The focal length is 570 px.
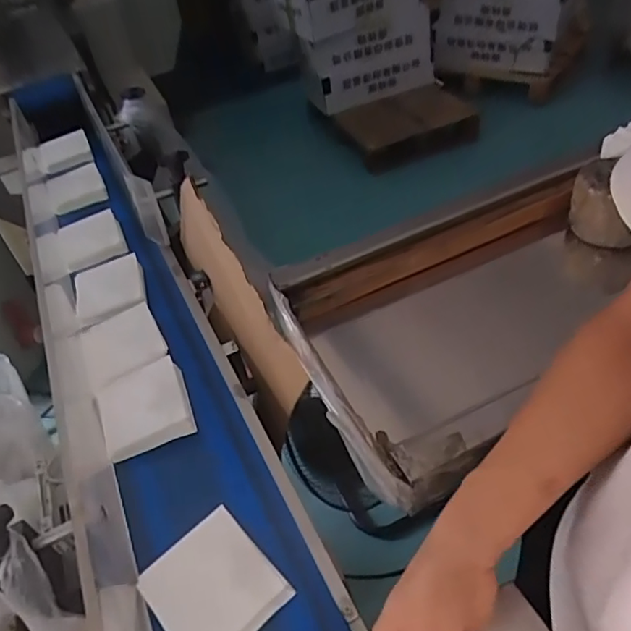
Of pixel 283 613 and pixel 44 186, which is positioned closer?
pixel 283 613

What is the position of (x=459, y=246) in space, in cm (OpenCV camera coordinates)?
(17.8, -8.5, 71.0)

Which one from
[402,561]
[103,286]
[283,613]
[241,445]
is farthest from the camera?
[402,561]

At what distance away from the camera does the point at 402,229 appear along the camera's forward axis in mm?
677

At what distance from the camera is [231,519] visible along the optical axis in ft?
1.679

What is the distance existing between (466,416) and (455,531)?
118 mm

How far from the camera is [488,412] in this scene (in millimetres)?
484

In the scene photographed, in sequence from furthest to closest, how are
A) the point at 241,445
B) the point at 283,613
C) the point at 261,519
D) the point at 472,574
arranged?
1. the point at 241,445
2. the point at 261,519
3. the point at 283,613
4. the point at 472,574

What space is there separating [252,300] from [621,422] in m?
0.411

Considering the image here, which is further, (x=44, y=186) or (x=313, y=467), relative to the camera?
(x=313, y=467)

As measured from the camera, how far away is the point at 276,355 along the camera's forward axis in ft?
2.136

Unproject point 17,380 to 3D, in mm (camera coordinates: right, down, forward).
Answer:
(-481, 105, 927)

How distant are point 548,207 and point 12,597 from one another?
2.364 feet

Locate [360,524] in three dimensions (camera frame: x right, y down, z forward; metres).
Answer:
(0.105, 0.488, 1.336)

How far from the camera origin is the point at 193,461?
59.3 cm

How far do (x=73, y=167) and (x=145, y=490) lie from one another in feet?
2.574

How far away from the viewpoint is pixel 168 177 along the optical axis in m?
0.891

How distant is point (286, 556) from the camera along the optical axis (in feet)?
1.640

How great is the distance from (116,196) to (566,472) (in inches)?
34.36

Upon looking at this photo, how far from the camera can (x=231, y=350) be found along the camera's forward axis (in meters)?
0.740

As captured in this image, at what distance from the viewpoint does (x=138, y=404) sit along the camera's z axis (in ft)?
2.058

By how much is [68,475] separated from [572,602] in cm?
42.2
